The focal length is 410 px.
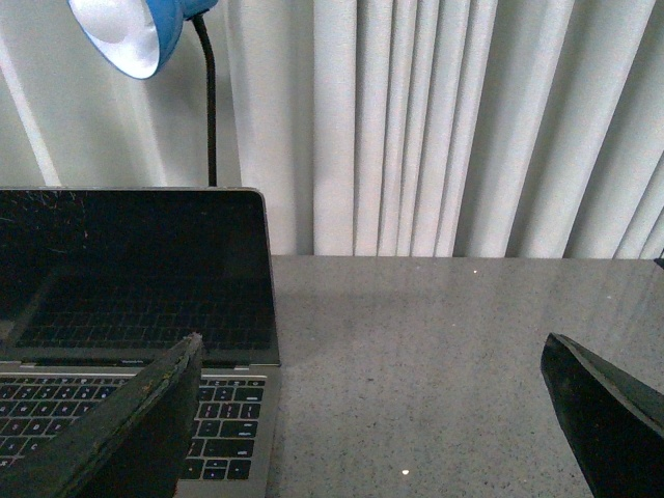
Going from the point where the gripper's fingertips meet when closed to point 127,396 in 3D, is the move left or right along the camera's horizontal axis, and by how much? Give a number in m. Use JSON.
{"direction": "left", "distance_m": 0.045}

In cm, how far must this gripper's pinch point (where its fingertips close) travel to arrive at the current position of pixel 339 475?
27.9

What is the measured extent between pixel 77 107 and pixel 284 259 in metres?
0.34

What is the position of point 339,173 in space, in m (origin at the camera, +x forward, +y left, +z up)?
(0.545, -0.010, 0.106)

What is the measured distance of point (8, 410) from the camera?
37.6 cm

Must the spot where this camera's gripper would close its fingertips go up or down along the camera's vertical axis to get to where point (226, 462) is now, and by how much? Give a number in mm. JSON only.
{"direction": "down", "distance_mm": 146}

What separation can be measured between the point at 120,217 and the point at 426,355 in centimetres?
32.8

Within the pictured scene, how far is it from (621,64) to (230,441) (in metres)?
0.57

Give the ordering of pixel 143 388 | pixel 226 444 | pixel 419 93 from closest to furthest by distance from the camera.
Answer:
pixel 143 388 → pixel 226 444 → pixel 419 93

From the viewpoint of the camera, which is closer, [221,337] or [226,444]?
[226,444]

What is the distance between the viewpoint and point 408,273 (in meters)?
0.58

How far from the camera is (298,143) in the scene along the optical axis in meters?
0.55

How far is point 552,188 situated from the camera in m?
0.58

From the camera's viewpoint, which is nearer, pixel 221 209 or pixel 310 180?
pixel 221 209

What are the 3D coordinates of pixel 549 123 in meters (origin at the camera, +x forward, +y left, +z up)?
(0.554, -0.293, 0.176)

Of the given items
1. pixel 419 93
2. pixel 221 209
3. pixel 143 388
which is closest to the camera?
pixel 143 388

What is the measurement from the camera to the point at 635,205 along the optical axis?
1.897 feet

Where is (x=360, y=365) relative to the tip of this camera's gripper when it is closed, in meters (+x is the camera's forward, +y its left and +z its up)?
(0.334, -0.022, -0.095)

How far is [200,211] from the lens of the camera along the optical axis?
31.2 centimetres

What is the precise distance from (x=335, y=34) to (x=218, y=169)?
237mm

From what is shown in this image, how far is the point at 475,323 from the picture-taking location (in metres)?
0.50

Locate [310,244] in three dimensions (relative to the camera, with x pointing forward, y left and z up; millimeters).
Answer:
(644, 34, 15)

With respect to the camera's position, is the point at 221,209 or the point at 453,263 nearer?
the point at 221,209

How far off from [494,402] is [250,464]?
233mm

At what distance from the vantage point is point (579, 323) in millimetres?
499

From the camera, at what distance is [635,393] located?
7.6cm

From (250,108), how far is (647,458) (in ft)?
1.66
